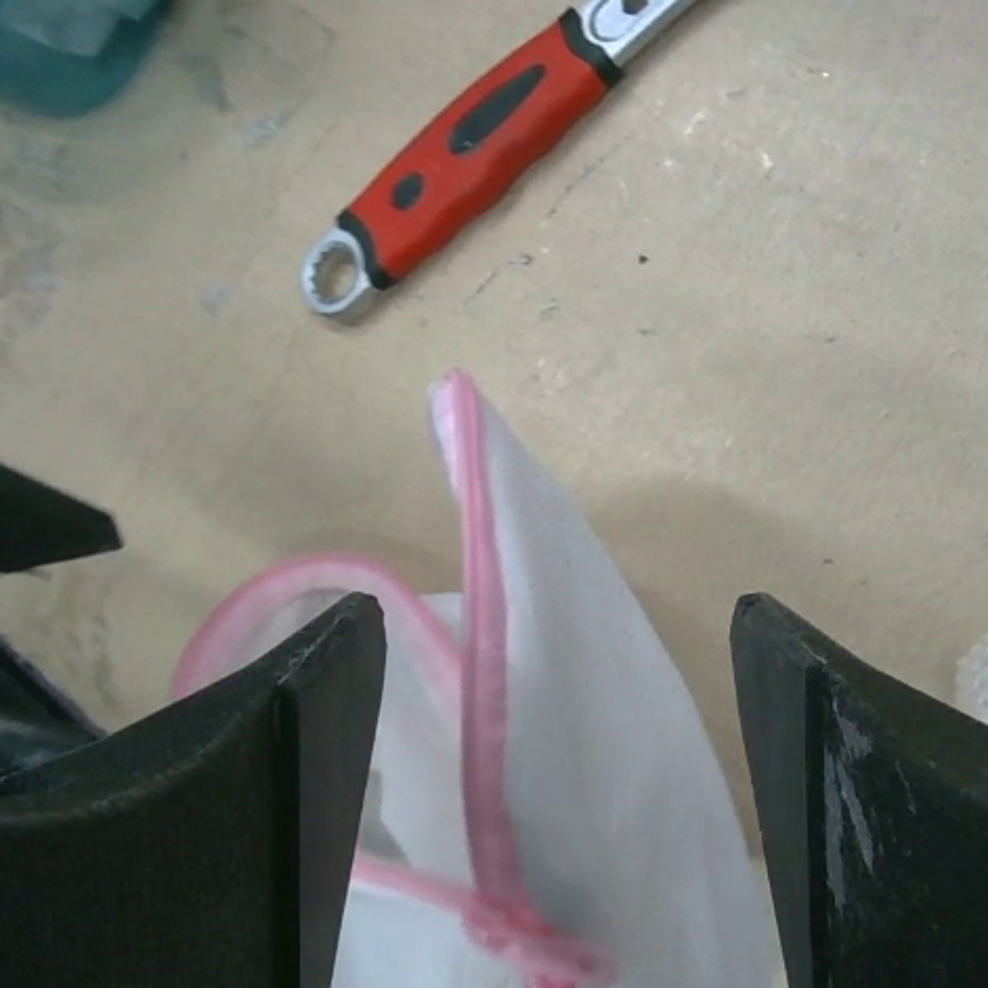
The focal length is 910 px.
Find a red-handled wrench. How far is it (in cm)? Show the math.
Position in the image: (521, 105)
Edges: (452, 100), (522, 173)
Size in the image = √((522 − 452)² + (173 − 100)²) = 101 px
True size ≈ 3.4 cm
Distance from the camera = focal length × true size / size in the image = 910 × 3.4 / 101 = 30.6 cm
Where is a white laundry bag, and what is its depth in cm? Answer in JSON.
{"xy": [552, 871], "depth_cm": 15.3}
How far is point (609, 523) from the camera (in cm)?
28.9
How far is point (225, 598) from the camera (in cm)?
33.7
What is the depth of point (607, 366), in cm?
29.3
